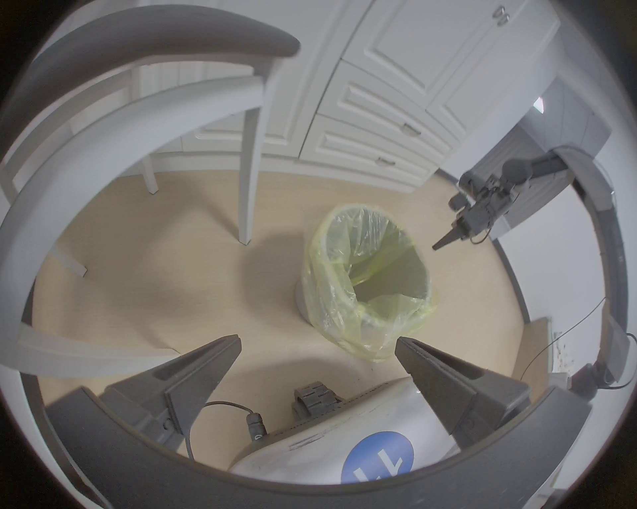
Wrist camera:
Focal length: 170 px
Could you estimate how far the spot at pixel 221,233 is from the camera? Approximately 43.4 centimetres.
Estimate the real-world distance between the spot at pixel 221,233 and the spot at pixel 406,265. Estimated: 46.6 centimetres.
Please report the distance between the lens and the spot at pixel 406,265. Depth: 32.4 centimetres.
